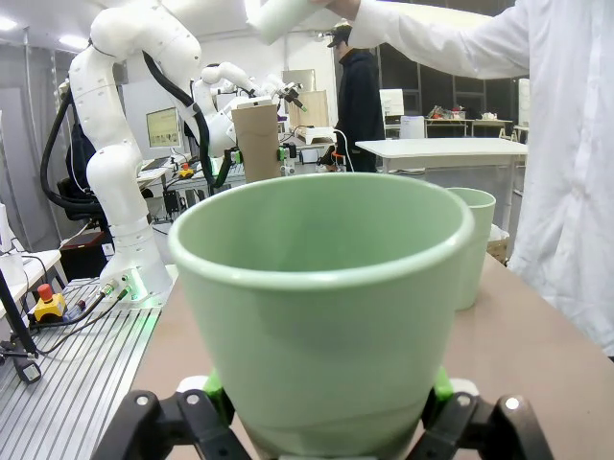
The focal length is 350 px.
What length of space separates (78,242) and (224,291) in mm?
2493

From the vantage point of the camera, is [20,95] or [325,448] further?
[20,95]

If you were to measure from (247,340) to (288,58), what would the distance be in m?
5.211

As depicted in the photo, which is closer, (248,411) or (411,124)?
(248,411)

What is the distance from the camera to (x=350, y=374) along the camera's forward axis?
7.3cm

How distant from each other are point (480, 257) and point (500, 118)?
5.638 metres

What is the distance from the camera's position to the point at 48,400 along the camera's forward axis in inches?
20.02

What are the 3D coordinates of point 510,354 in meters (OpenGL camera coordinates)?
(0.244, -0.132, -0.339)

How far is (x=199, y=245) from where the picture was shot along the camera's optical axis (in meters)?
0.100

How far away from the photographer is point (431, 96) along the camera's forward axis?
471.9 centimetres

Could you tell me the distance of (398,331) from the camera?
69mm

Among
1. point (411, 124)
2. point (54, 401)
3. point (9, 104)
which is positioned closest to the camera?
point (54, 401)

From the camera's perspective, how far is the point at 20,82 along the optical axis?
2.710 m

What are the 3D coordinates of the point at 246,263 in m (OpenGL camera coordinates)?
(-0.018, -0.008, -0.120)

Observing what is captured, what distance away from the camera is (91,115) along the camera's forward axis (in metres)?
0.650

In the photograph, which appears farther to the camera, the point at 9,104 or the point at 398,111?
the point at 398,111

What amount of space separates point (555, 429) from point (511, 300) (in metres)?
0.230

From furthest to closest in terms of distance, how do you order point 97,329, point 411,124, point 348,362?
point 411,124, point 97,329, point 348,362

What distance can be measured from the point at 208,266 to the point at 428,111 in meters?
5.479

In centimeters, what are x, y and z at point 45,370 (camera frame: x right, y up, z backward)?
(-55.8, -28.8, -59.1)

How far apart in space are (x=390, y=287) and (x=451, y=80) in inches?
222.74

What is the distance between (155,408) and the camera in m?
0.090

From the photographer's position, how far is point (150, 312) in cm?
77.2
